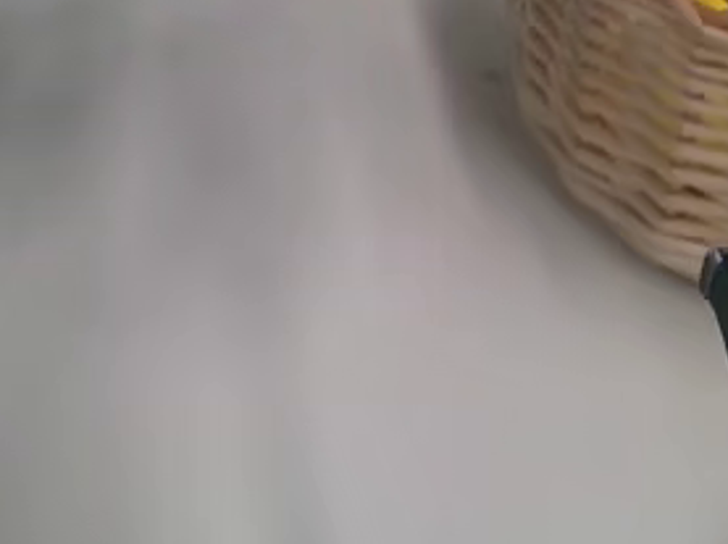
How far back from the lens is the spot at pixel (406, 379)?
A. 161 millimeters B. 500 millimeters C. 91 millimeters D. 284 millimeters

D

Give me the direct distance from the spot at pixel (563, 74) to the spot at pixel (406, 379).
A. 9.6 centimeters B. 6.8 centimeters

A

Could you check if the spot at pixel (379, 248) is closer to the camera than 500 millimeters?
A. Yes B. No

A

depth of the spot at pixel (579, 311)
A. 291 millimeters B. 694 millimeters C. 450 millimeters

A

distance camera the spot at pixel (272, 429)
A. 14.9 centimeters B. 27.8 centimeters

B

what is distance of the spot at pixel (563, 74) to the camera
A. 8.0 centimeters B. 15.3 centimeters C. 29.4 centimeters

C

